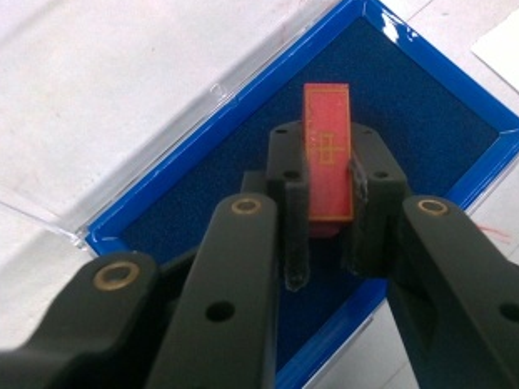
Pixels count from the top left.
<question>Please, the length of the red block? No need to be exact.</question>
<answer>4 centimeters</answer>
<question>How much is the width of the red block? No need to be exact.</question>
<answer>1 centimeter</answer>
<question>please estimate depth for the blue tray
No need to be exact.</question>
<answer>12 centimeters</answer>
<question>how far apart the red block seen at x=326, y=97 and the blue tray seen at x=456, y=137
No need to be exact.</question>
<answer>5 centimeters</answer>
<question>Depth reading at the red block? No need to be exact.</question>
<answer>10 centimeters</answer>
